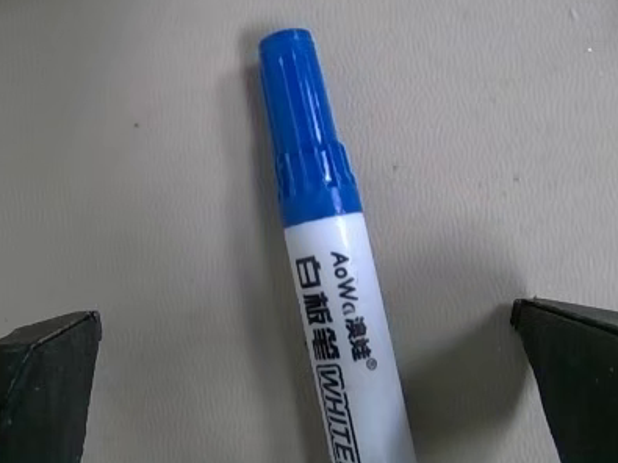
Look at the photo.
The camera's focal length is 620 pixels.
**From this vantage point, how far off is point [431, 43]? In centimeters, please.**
11.7cm

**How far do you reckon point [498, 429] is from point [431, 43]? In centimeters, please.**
7.0cm

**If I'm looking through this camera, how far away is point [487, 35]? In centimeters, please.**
11.8cm

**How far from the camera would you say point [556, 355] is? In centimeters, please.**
9.2cm

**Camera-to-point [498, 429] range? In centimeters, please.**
10.8cm

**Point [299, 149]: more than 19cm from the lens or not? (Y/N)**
N

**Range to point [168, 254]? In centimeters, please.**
11.2cm

